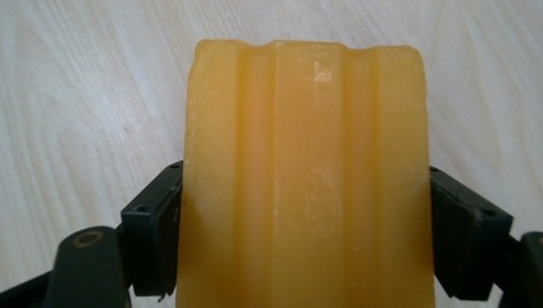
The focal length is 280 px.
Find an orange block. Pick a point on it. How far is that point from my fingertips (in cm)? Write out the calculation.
Where the fingertips would meet: at (293, 170), depth ≈ 11.2 cm
Orange block: at (305, 173), depth ≈ 7.3 cm
Forward = object depth − fingertip depth = 7.3 − 11.2 = -3.9 cm
Right of the fingertips ≈ 0.0 cm
Down from the fingertips ≈ -0.1 cm
Total distance = √(forward² + right² + down²) = √((-3.9)² + 0.0² + (-0.1)²) = 3.9 cm
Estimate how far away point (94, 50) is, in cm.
12.4
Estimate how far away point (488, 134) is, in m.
0.127
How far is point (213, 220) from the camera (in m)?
0.074
